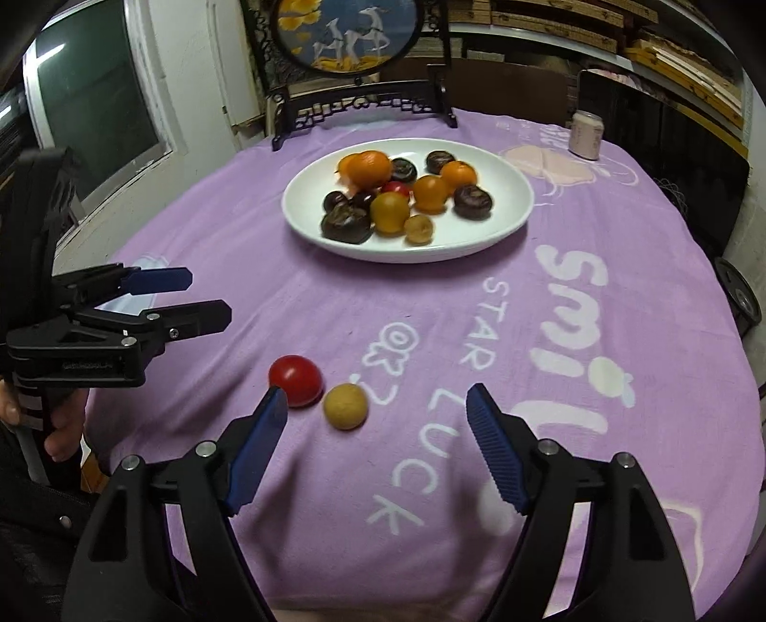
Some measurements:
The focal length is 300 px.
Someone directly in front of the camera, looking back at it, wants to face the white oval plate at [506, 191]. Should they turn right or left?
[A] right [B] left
[B] left
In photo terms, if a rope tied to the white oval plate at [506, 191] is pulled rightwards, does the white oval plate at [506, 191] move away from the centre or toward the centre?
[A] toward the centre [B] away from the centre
[B] away from the centre
